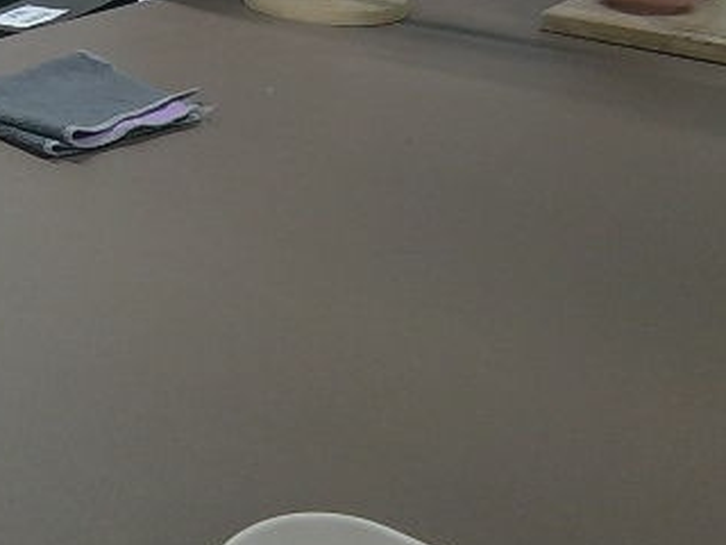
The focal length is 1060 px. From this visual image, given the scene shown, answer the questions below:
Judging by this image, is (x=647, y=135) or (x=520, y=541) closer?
(x=520, y=541)

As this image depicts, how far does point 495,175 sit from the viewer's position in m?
0.606

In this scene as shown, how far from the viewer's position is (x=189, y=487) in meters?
0.330

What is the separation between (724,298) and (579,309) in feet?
0.238

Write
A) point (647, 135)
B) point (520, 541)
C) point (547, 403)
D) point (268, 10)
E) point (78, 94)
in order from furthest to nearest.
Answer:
point (268, 10)
point (647, 135)
point (78, 94)
point (547, 403)
point (520, 541)

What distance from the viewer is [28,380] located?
37.1 centimetres

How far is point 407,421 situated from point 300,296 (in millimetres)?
95

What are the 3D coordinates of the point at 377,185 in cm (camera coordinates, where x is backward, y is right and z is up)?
(-57.5, 0.8, 4.7)

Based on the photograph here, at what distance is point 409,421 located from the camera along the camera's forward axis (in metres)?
0.377

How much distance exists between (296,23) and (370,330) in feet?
1.684

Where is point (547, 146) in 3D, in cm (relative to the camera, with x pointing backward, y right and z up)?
(-65.7, 11.1, 7.7)

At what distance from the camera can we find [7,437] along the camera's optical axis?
340 millimetres

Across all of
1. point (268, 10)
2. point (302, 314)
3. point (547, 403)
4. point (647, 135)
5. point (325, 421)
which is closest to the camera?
point (325, 421)

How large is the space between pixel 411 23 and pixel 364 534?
0.687m

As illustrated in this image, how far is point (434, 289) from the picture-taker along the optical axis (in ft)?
1.545

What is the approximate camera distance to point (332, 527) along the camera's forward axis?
29.6 cm

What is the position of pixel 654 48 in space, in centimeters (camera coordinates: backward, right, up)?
(-89.6, 23.7, 18.4)

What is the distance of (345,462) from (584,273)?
0.632 ft

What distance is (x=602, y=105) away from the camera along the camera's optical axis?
74.5 centimetres

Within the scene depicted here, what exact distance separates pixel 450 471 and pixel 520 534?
0.033 meters

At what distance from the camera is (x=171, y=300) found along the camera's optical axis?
0.436 meters

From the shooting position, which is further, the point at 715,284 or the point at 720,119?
the point at 720,119
